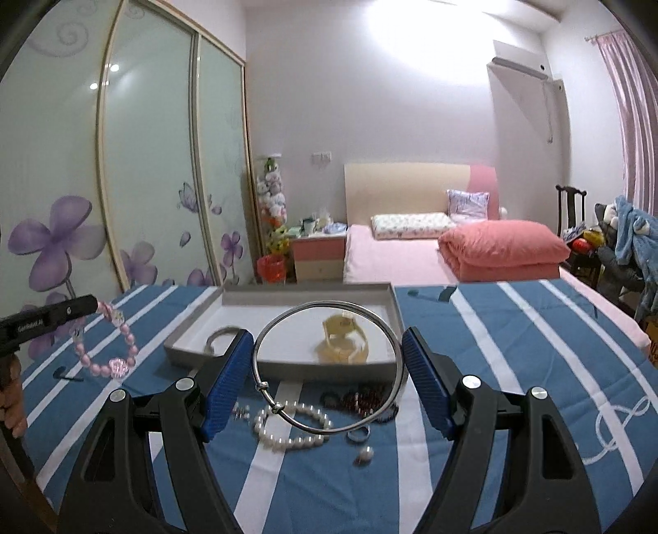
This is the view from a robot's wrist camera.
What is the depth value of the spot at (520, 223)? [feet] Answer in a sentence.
From the lens, the spot at (520, 223) is about 3.7 ft away.
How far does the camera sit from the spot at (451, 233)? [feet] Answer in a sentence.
The estimated depth of the spot at (451, 233) from the camera is 4.4 ft.
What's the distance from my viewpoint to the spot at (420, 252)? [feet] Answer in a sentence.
The distance from the camera to the spot at (420, 252) comes out to 5.1 ft.
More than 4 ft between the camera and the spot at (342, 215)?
yes
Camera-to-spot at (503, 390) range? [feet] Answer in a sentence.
The spot at (503, 390) has a depth from the camera of 0.7 ft.
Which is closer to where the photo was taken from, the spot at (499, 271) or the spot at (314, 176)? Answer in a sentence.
Of the spot at (499, 271) and the spot at (314, 176), nearest the camera position is the spot at (499, 271).
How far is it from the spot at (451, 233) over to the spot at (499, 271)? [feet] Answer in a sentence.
The spot at (499, 271) lies at a distance from the spot at (451, 233) of about 1.2 ft.
